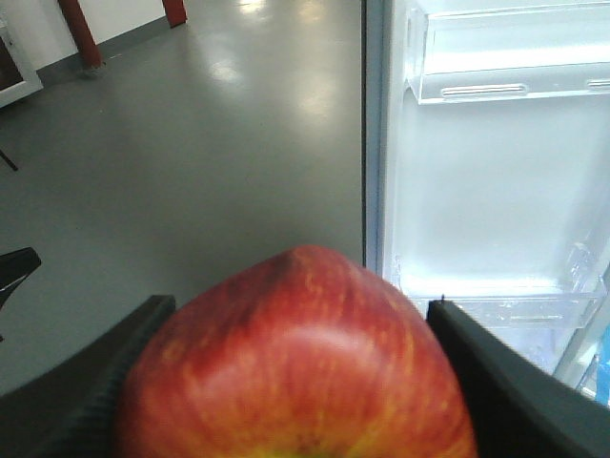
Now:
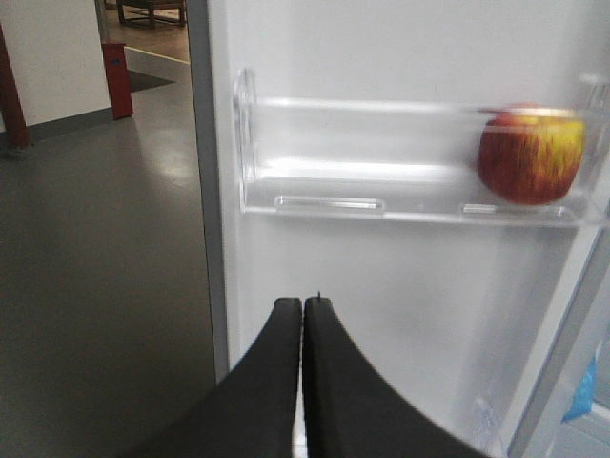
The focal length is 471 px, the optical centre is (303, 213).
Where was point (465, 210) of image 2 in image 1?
[590, 87]
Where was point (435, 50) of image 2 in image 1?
out of view
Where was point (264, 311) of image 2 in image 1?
[409, 183]
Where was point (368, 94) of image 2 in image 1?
out of view
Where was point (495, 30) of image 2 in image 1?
out of view
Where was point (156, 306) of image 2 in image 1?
[250, 203]
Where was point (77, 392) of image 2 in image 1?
[200, 275]
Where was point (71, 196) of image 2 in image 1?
[151, 109]
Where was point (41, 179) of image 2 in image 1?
[120, 95]
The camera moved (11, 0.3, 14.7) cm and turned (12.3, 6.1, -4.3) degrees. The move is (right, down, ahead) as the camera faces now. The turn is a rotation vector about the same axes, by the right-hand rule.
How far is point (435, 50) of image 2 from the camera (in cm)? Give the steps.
Match in image 1: out of view, so can't triangulate
Estimated depth ≈ 36.3 cm
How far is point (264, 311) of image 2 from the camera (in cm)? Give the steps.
Match in image 1: (409, 183)
Lens distortion: small
Without the rotation = (409, 183) rotated by (-12.3, -6.1, 4.3) degrees = (356, 290)
Shift in x = 356 − 264 = 92 px
Pixels from centre = 356 − 303 = 53 px
Depth = (focal length × move right − pixels from centre × move ahead) ÷ shift = (471 × 11 − 53 × 14.7) ÷ 92 = (5181 − 779.1) ÷ 92 = 4401.9 ÷ 92 = 47.8 cm
